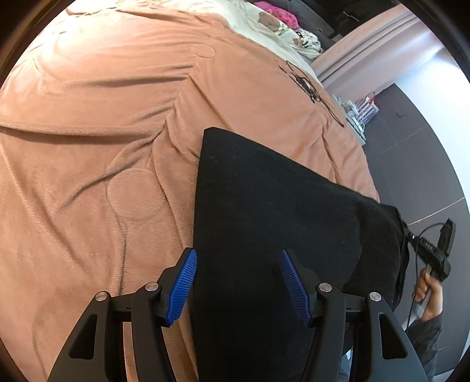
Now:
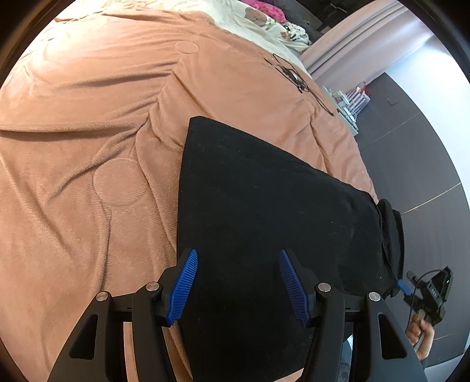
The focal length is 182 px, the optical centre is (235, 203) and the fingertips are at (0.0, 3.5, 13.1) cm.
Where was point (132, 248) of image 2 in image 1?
[151, 265]
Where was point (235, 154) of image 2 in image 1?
[249, 167]
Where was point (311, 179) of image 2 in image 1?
[322, 192]
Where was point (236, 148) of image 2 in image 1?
[250, 161]
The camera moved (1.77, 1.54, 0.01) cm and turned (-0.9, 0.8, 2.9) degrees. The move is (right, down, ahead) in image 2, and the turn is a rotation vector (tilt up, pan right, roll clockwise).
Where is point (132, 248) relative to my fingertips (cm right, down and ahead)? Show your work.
Same point in image 1: (151, 265)
Lens distortion: too large to triangulate
Estimated depth: about 13.7 cm
Right of the camera: about -9.0 cm
Down from the camera: about 4.0 cm
Offset = (right, down, depth) - fingertips = (-9.0, 4.0, 13.7) - (0.0, 3.5, 13.1) = (-9.0, 0.5, 0.6) cm
Would the fingertips close on that exact spot? no
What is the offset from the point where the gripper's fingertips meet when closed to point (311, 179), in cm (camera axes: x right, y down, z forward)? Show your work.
Same point in image 1: (322, 192)
Lens distortion: small
Without the rotation = (322, 192) rotated by (0.9, -0.8, -2.9) degrees = (318, 185)
Parallax in x = 318 - 311 = 7 px, too small to triangulate
Estimated depth: about 21.7 cm
Right of the camera: about 9.7 cm
Down from the camera: about -3.0 cm
Offset = (right, down, depth) - fingertips = (9.7, -3.0, 21.7) - (0.0, 3.5, 13.1) = (9.7, -6.5, 8.6) cm
Would the fingertips close on that exact spot? no
